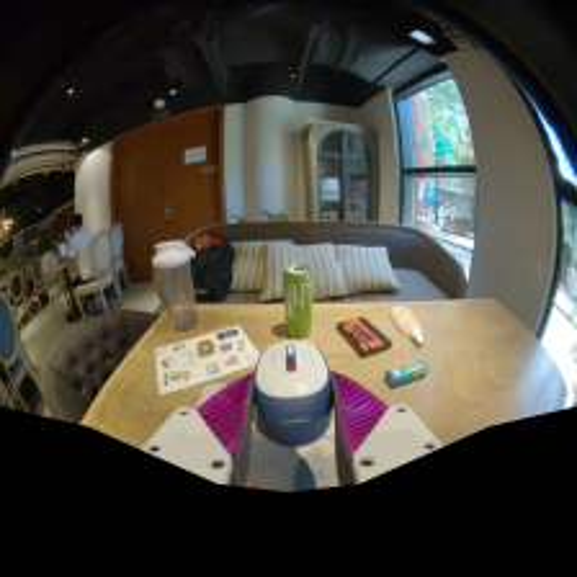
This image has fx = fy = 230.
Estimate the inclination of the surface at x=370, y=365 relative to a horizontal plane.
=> 0 deg
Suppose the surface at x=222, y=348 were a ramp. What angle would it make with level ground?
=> 1 deg
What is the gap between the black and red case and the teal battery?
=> 3 inches
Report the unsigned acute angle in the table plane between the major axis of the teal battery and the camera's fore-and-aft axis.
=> 82 deg
